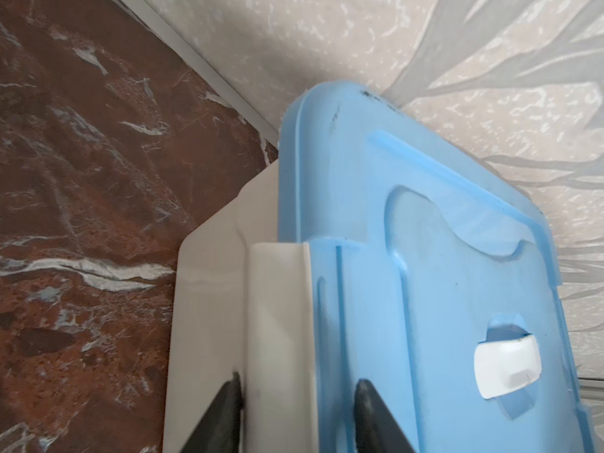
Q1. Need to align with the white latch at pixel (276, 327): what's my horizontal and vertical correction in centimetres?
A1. left by 0.5, up by 2.0

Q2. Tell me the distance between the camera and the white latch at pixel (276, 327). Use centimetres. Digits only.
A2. 9.1

